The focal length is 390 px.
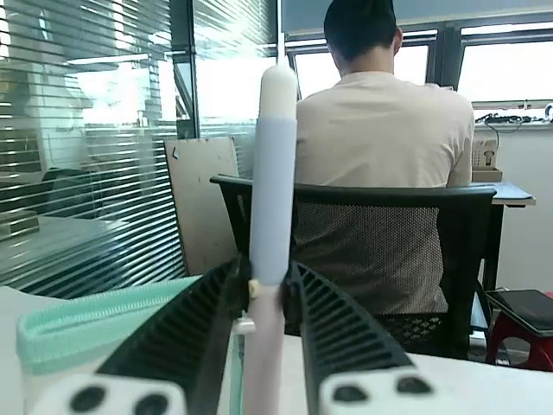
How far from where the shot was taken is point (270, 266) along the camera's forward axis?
0.133m

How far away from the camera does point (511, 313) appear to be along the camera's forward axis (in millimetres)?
1170

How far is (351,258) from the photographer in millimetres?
803

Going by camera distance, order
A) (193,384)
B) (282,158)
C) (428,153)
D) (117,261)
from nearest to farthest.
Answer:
(193,384) < (282,158) < (428,153) < (117,261)

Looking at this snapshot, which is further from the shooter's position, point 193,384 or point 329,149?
point 329,149

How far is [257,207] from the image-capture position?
0.131 metres

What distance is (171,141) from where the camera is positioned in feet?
4.198

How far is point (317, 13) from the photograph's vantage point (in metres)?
2.149

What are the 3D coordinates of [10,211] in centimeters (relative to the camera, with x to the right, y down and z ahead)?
(-60.9, 0.8, 86.5)

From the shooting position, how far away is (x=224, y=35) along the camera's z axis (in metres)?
1.669

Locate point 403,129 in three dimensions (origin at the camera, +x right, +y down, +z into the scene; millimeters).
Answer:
(254, -170, 843)

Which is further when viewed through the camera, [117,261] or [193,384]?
[117,261]

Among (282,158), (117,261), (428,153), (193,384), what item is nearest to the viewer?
(193,384)

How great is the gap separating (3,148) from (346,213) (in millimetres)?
746

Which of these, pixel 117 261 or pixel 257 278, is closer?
pixel 257 278

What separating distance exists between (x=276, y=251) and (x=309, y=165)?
792 mm

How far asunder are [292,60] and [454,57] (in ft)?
2.883

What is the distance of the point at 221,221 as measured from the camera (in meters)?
1.539

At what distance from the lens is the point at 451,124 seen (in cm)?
84.1

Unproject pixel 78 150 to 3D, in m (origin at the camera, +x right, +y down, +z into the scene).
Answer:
(-0.544, -0.150, 1.026)

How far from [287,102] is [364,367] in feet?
0.277

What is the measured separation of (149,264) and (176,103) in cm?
57.6

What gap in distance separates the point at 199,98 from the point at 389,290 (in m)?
1.093
